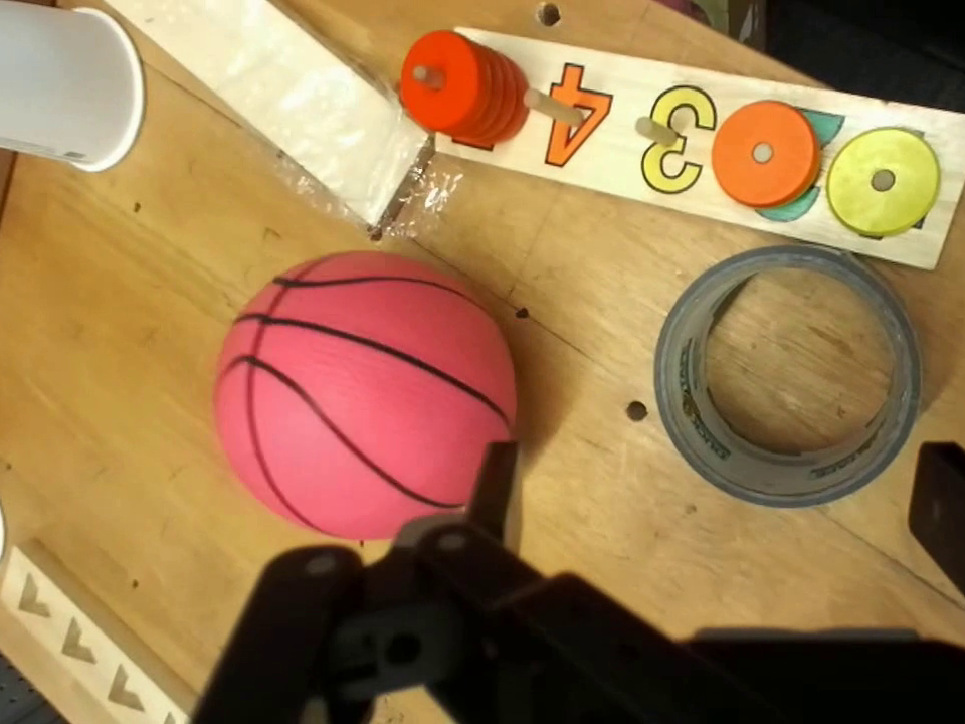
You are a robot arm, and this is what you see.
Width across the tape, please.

Approximately 8.9 cm.

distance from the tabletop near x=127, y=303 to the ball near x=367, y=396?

Approximately 28.0 cm.

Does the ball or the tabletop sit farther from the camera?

The tabletop.

